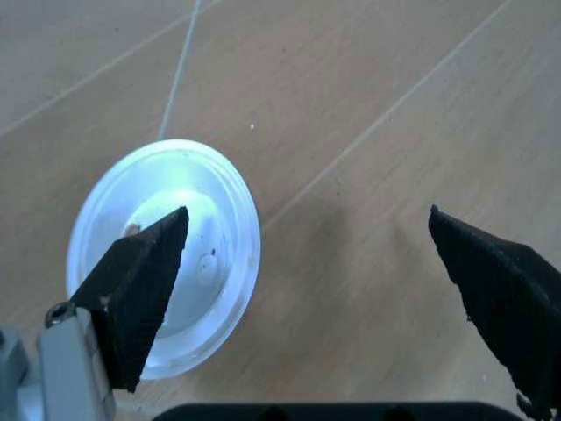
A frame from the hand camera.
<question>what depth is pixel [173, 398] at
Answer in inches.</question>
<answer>approximately 5.7 inches</answer>
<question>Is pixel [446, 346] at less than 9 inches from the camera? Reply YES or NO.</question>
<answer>YES</answer>
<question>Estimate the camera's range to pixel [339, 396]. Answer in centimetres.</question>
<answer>approximately 14.8 centimetres</answer>
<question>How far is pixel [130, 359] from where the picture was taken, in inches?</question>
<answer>approximately 3.1 inches</answer>
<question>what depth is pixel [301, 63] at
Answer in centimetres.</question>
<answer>approximately 21.9 centimetres</answer>
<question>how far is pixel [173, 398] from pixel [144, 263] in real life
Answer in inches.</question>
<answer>approximately 3.4 inches</answer>
